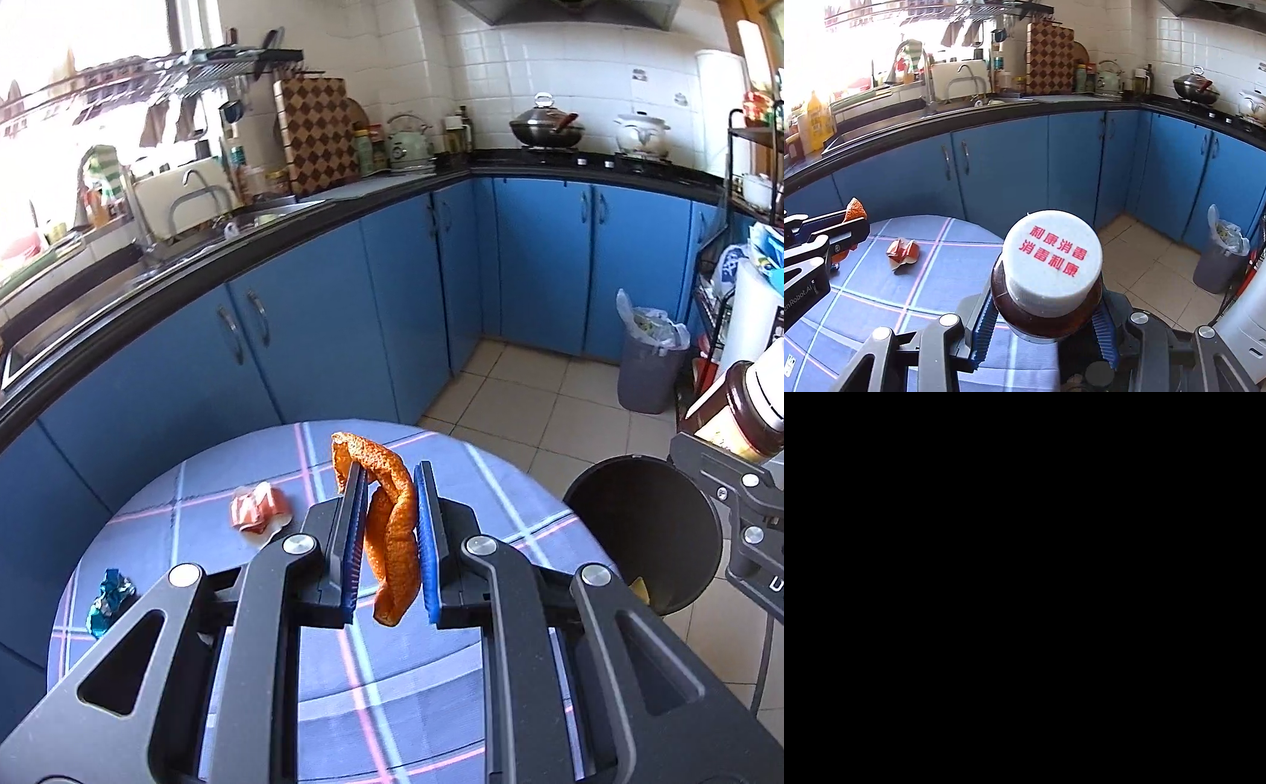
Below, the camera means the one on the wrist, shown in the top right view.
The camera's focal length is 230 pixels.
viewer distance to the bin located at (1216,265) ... 31 inches.
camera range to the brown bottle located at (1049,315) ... 3 inches.
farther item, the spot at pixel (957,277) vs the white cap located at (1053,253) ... The spot at pixel (957,277).
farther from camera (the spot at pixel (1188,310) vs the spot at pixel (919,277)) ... The spot at pixel (1188,310).
